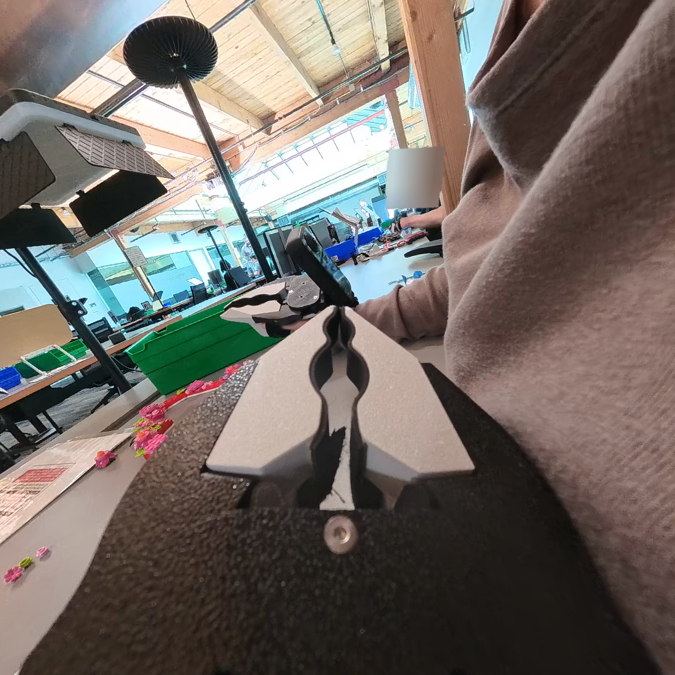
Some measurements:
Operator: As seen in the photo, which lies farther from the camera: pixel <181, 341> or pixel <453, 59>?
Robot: pixel <453, 59>
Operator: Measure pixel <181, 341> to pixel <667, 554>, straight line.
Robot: approximately 571 mm
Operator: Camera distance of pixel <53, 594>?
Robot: approximately 199 mm
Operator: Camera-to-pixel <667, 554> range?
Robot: approximately 45 mm
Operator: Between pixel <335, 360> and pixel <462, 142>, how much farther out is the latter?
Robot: approximately 941 mm
